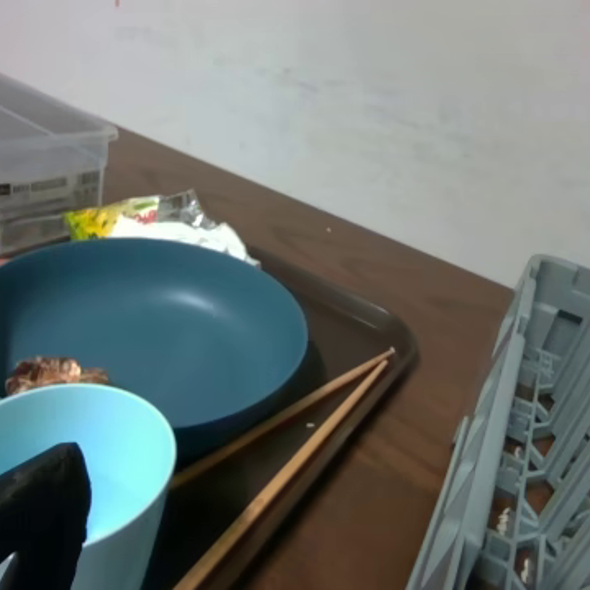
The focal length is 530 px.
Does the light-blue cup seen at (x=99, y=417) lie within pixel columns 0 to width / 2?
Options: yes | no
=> yes
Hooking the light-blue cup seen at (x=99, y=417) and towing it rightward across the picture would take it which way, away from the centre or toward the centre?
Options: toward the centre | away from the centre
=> toward the centre
